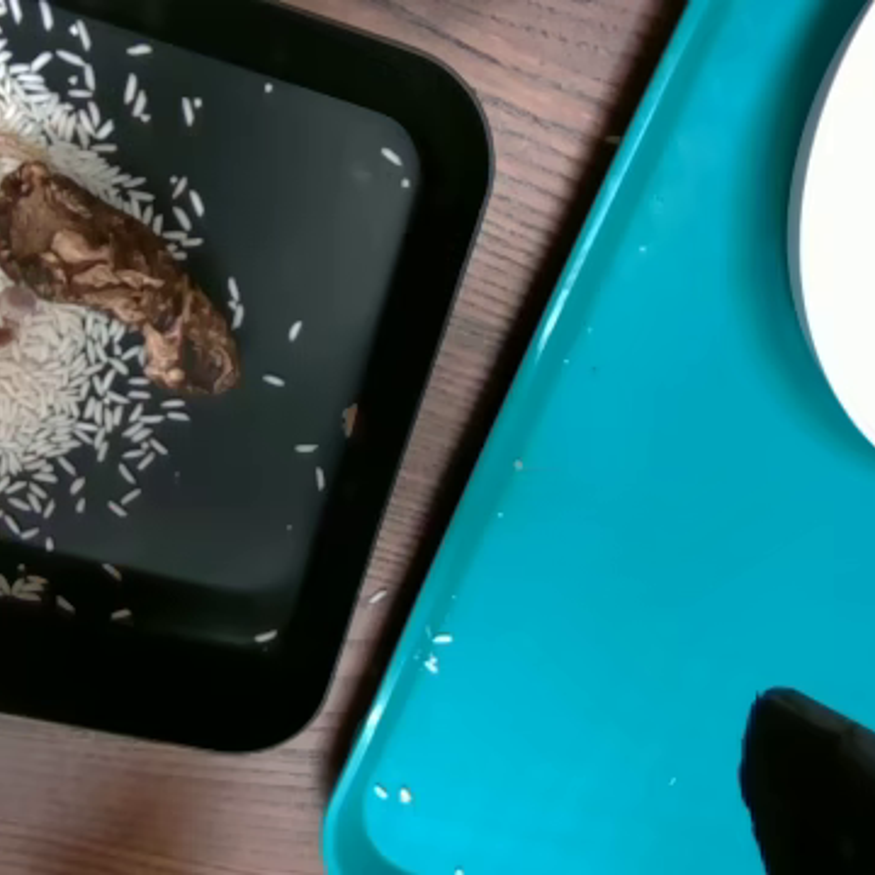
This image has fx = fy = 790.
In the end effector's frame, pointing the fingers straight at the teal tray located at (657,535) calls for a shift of 9 cm to the right and 7 cm down.
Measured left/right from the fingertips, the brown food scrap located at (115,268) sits 6 cm to the left.
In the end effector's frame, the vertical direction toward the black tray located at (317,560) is down.
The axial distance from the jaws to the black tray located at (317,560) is 13 cm.
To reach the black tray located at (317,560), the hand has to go left.
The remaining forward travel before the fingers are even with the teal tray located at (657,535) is 14 cm.
